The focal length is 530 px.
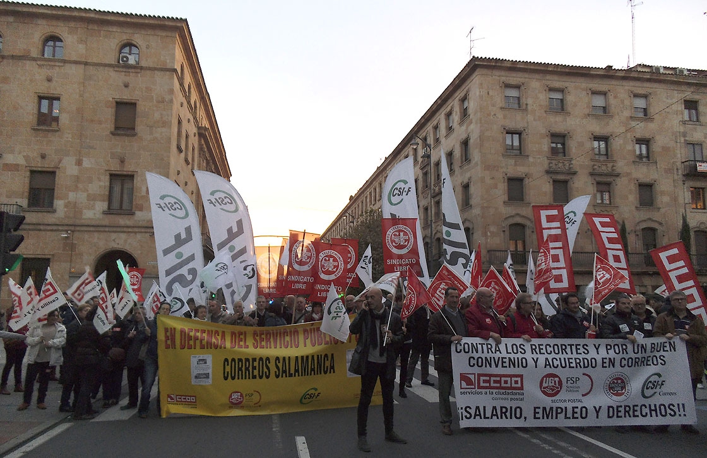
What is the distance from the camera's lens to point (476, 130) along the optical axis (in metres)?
34.9

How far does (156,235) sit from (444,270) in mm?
5613

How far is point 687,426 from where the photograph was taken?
6938mm

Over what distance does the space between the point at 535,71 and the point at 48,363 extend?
3413 cm

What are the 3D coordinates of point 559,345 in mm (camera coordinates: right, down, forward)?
(2722, 1542, 7055)

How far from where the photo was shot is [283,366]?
26.1 feet

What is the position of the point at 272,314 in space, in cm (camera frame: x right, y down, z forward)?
(-147, 155, 966)

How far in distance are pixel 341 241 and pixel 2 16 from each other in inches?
862

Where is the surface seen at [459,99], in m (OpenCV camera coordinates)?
(7.52, -9.14, 37.75)

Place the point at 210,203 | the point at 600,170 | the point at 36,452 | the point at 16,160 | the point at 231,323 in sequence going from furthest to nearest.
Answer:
the point at 600,170 → the point at 16,160 → the point at 210,203 → the point at 231,323 → the point at 36,452

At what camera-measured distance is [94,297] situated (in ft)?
34.9

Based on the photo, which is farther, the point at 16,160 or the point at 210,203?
the point at 16,160

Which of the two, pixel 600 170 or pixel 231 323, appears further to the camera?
pixel 600 170

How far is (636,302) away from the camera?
298 inches

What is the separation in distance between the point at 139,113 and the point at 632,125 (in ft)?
101

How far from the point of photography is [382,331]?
6.38 meters

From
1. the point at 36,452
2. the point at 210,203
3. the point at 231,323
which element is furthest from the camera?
the point at 210,203

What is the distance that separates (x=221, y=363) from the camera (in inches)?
305

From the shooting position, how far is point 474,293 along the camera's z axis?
989 centimetres

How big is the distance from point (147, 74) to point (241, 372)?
76.0 ft

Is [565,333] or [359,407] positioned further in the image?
[565,333]

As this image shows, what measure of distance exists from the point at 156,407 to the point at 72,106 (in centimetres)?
2254

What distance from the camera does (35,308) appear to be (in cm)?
904
